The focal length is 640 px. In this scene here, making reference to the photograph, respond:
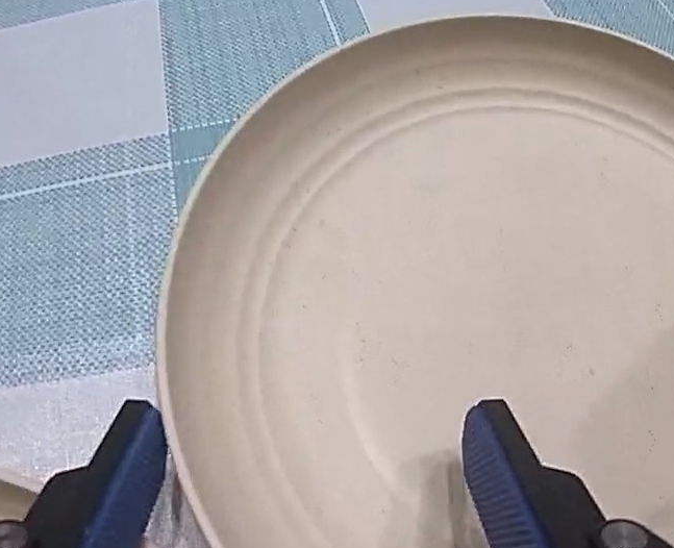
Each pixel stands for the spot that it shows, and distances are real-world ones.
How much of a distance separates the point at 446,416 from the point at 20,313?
0.377ft

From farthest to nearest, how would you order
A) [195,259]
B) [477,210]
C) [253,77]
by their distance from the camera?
[253,77]
[477,210]
[195,259]

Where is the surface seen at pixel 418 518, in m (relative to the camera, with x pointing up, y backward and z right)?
(-0.053, -0.132, 0.018)

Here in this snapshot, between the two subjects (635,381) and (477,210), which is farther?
(477,210)

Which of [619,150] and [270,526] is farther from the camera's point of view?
[619,150]

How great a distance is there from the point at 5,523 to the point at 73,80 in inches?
6.73

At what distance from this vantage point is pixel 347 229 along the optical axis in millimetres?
165

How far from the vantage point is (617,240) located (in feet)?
0.56

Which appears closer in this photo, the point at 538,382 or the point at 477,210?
the point at 538,382

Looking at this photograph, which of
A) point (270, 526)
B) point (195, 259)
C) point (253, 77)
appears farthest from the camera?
point (253, 77)

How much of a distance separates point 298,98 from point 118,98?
0.234ft

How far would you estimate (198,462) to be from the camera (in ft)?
0.39

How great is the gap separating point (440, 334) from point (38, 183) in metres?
0.13

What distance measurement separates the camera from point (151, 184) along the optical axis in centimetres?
18.1

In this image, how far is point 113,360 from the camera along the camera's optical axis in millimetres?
154

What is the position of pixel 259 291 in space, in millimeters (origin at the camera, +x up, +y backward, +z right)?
(-4, -152, -18)

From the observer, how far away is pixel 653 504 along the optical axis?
13.5 cm

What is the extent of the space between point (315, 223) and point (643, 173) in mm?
103

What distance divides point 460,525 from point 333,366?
0.05m

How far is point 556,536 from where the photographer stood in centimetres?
7.7

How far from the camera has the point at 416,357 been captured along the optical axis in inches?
5.97

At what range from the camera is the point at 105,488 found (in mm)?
86

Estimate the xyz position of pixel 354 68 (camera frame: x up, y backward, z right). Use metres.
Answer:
(0.058, -0.174, 0.005)
